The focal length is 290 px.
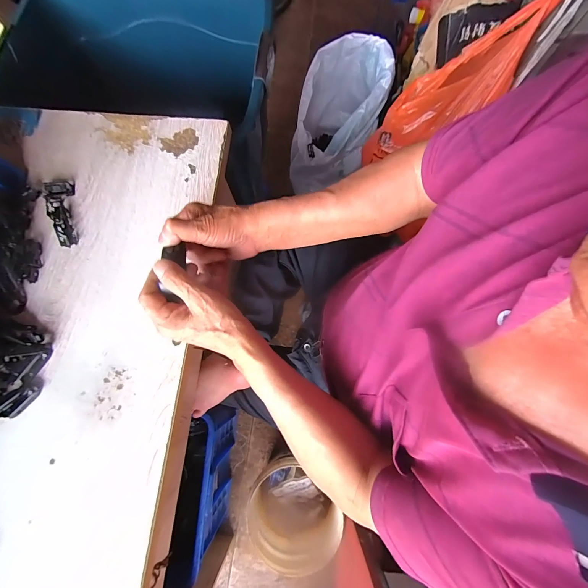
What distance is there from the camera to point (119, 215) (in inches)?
16.84

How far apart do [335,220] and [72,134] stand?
45.9 centimetres

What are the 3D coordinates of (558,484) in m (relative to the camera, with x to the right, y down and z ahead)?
(0.130, 0.094, 0.142)

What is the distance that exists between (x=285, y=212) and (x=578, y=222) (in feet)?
0.839

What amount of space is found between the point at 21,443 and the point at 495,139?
597mm

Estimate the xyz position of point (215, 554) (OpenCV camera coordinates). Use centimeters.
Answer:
(-22.7, 74.9, 83.2)

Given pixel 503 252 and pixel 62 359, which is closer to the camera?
pixel 503 252

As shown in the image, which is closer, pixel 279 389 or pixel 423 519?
pixel 423 519

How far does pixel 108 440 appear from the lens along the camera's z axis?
1.168ft

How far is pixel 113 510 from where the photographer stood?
0.338 meters

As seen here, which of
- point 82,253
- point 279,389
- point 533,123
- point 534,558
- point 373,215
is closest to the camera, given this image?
point 534,558

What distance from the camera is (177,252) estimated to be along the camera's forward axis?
0.330 metres

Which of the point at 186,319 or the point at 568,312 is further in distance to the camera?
the point at 186,319

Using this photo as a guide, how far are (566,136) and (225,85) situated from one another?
2.869 ft

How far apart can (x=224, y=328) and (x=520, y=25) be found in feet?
1.908

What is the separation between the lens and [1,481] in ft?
1.142

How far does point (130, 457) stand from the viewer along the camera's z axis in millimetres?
353

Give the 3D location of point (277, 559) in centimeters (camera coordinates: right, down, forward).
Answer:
(-4.8, 78.5, 85.6)

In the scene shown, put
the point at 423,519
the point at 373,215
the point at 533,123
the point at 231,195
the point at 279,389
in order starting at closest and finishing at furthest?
the point at 533,123
the point at 423,519
the point at 279,389
the point at 373,215
the point at 231,195

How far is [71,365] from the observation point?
380 millimetres

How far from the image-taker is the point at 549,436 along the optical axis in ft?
0.511

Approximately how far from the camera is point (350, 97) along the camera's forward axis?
99.1 cm
